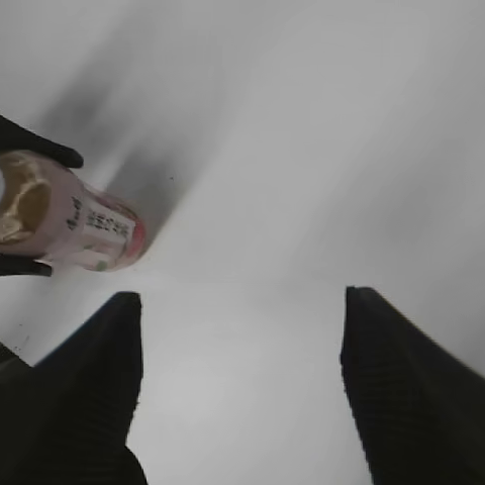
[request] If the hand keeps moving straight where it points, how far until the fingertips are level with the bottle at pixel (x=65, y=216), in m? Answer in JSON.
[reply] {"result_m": 0.163}
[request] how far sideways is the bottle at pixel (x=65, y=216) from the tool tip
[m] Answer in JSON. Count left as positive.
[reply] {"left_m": 0.098}
